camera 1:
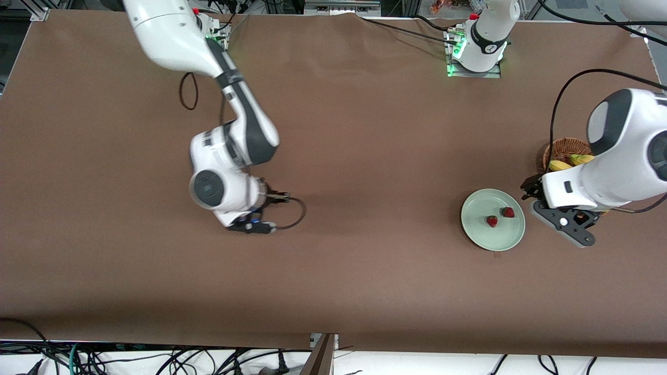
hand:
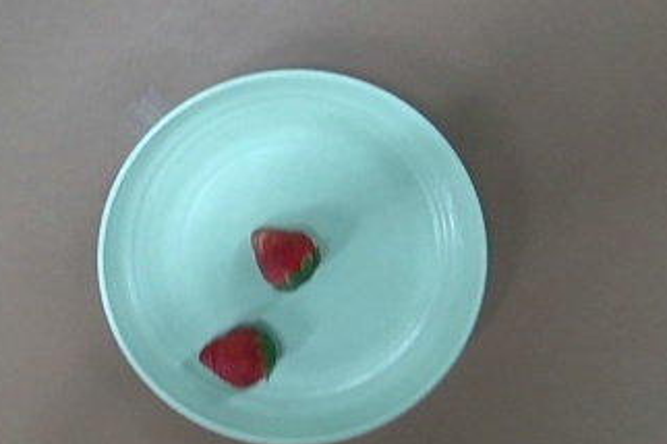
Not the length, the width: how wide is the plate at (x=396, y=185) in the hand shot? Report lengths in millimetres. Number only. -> 197
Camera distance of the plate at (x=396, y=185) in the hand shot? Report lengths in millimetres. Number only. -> 416
